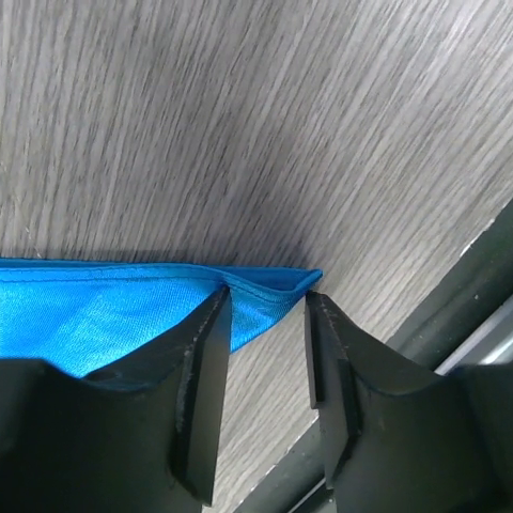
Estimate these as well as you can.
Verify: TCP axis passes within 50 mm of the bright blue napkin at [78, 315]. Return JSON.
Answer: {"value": false}
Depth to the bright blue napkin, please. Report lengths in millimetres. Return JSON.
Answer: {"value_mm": 162}
